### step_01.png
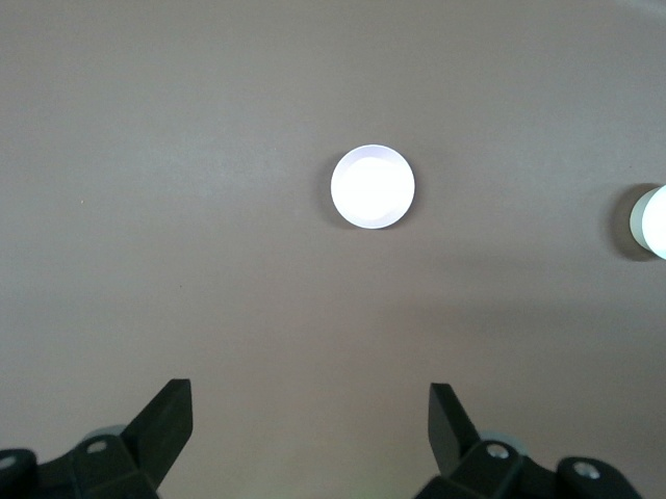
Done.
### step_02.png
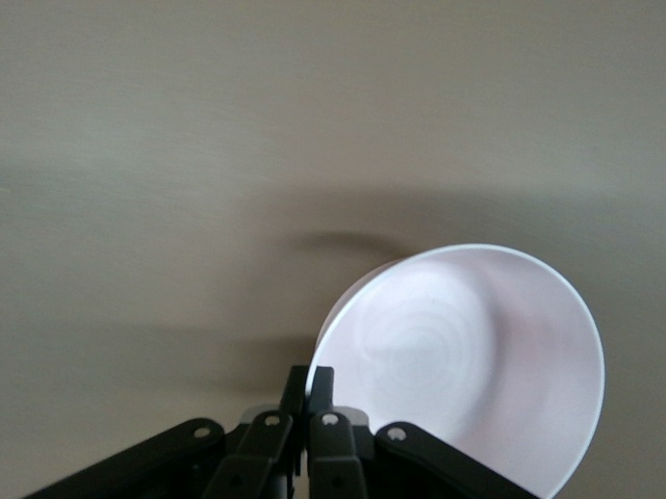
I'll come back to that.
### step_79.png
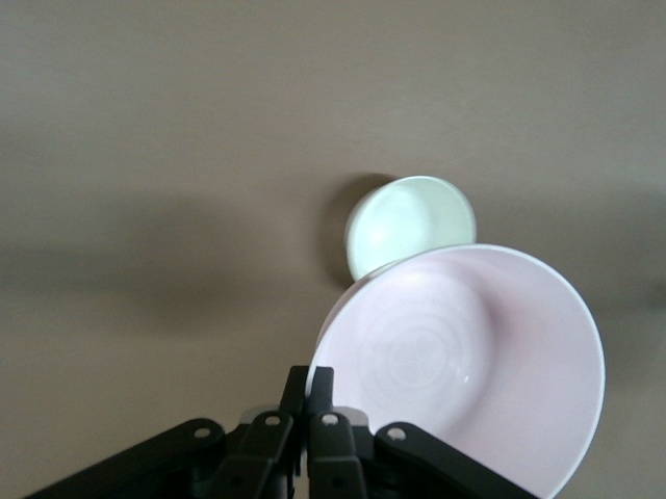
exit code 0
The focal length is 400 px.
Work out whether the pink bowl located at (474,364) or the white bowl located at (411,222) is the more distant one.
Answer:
white bowl
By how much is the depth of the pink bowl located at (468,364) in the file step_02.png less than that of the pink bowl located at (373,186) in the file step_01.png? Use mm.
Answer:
432
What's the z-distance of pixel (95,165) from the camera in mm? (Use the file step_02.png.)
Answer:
191
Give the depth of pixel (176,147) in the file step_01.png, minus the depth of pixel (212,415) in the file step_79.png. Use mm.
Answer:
244
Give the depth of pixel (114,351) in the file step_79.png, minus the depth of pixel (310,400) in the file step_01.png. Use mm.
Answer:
-323
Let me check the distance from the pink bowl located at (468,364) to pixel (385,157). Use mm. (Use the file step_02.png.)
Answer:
106
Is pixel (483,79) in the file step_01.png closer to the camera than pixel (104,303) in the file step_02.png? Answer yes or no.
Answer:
no
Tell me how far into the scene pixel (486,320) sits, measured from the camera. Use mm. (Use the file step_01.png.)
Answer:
641
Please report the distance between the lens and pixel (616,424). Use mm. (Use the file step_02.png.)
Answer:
232
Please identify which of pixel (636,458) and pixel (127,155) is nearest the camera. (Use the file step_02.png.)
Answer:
pixel (127,155)
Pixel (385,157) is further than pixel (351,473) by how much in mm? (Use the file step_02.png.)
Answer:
109
